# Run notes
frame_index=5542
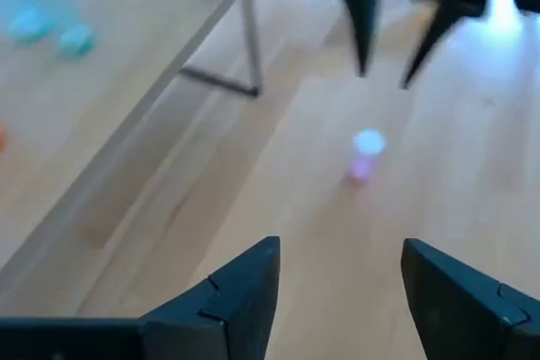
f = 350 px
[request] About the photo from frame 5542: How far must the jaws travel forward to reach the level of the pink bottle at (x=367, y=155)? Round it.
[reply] 23 cm
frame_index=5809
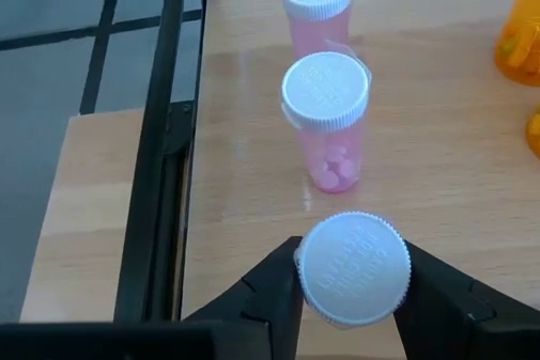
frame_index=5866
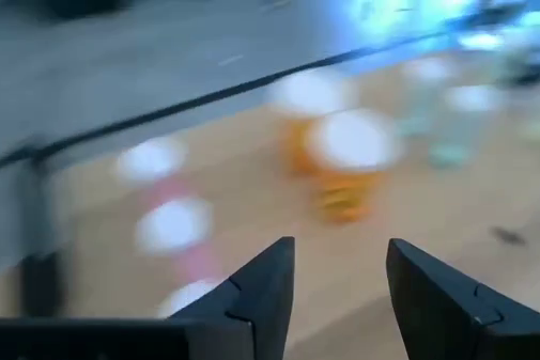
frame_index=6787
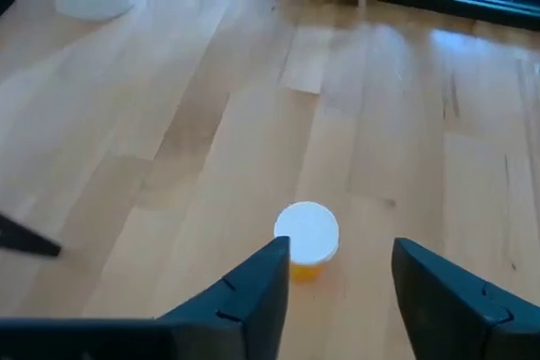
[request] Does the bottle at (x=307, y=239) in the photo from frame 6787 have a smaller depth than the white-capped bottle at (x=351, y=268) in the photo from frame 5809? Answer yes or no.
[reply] No
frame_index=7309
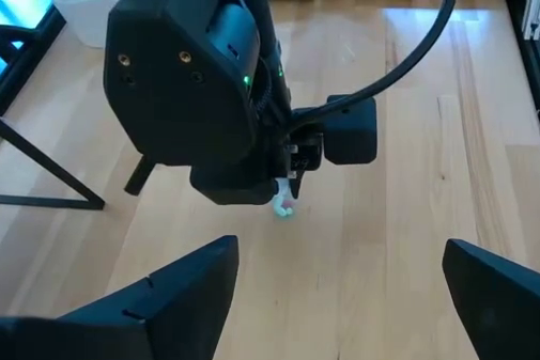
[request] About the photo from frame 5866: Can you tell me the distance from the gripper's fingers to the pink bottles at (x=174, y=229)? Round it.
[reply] 10 cm
